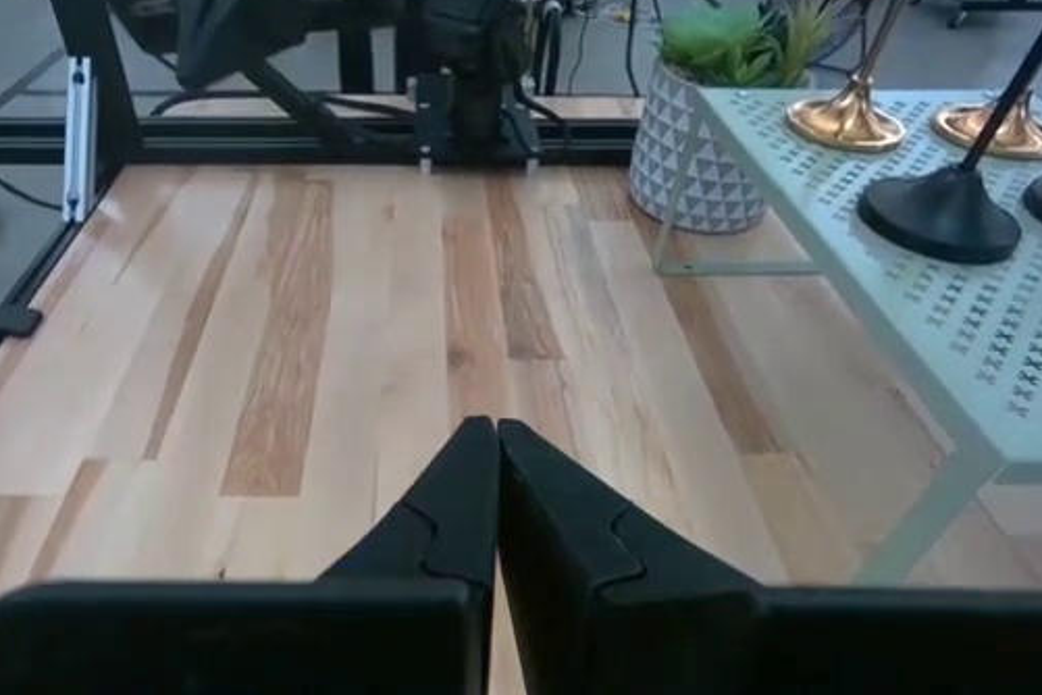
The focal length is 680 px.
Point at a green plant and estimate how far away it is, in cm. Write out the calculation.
Location: (733, 46)
Edges: (661, 51), (829, 37)
Apparent size = sqrt((829 - 661)**2 + (51 - 37)**2) = 169 px
Actual size ~ 12.7 cm
Distance from the camera = focal length * actual size / apparent size = 680 * 12.7 / 169 = 51.1 cm
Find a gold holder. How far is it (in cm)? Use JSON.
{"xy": [1028, 140], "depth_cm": 38.8}
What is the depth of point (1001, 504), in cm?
38.6
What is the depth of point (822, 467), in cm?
40.5
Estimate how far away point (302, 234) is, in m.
0.587
